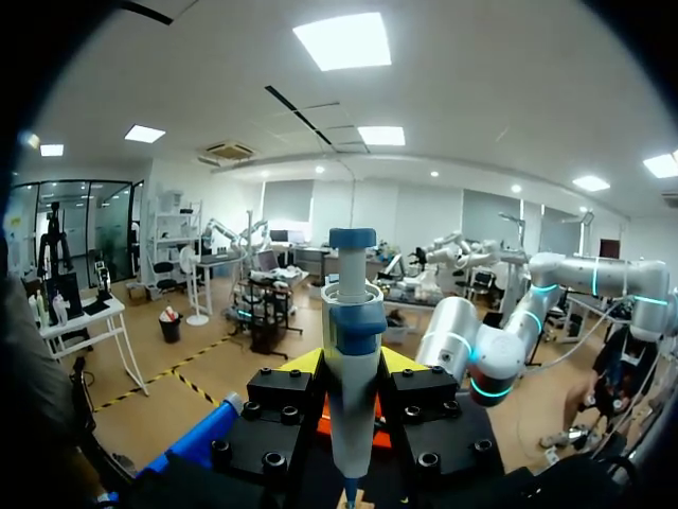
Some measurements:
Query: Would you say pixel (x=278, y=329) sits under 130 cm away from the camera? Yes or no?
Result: no
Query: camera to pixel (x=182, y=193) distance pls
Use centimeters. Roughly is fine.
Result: 344 cm
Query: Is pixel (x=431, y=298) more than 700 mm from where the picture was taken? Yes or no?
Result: yes
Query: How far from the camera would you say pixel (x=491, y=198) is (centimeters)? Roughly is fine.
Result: 446 cm
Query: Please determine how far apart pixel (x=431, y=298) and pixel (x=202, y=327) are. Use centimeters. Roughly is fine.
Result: 260 cm
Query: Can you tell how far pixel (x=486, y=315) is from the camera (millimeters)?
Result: 2258 mm
